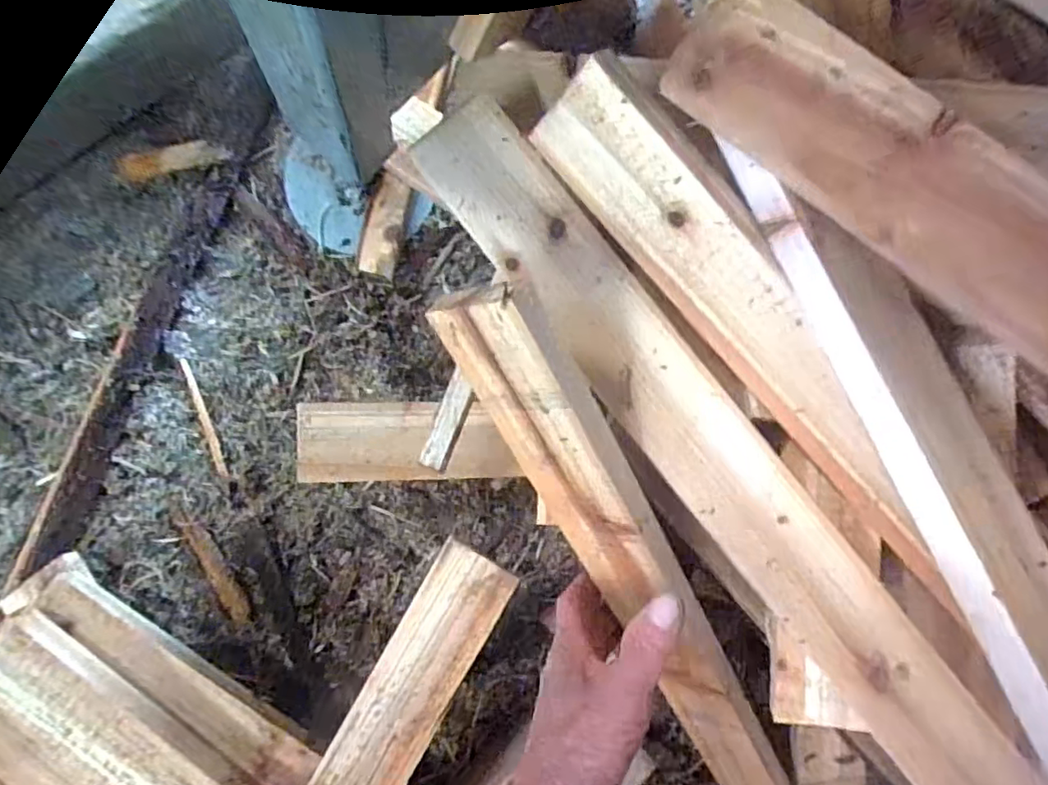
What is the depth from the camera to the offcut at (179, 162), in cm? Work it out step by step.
Edges: (116, 174), (230, 151)
Real span parallel to the image plane ~ 8.6 cm
Apparent span = sqrt((230 - 116)**2 + (174 - 151)**2) = 116 px
Focal length ~ 620 px
Distance from the camera = focal length * real span / apparent span = 620 * 8.6 / 116 = 46.0 cm
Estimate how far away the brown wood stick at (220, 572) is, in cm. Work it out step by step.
Edges: (188, 522), (246, 622)
Real span parallel to the image plane ~ 8.9 cm
Apparent span = sqrt((246 - 188)**2 + (622 - 522)**2) = 116 px
Distance from the camera = focal length * real span / apparent span = 620 * 8.9 / 116 = 47.6 cm
